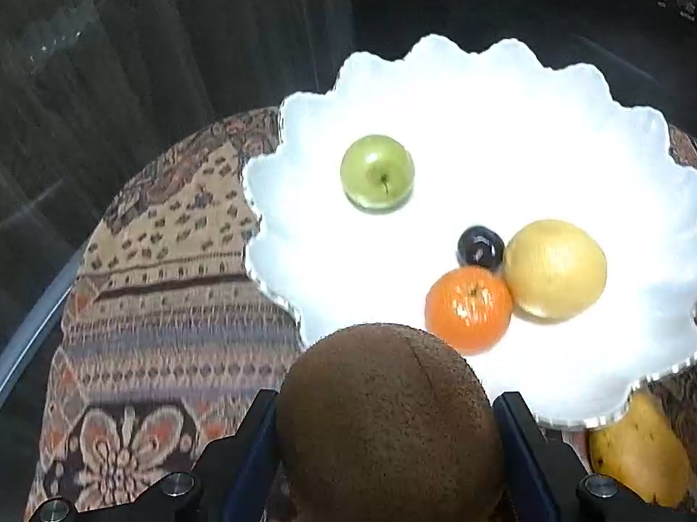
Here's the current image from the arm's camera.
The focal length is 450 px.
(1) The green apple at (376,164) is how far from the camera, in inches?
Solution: Its depth is about 10.5 in.
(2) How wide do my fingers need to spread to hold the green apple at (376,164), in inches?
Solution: 1.8 in
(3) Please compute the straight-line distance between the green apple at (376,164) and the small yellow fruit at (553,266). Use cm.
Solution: The distance is about 12.3 cm.
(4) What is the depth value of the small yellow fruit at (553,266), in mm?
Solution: 216 mm from the camera.
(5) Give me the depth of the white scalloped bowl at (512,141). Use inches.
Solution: Somewhere near 12.3 in.
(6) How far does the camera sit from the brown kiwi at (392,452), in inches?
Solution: I'd estimate 3.5 in.
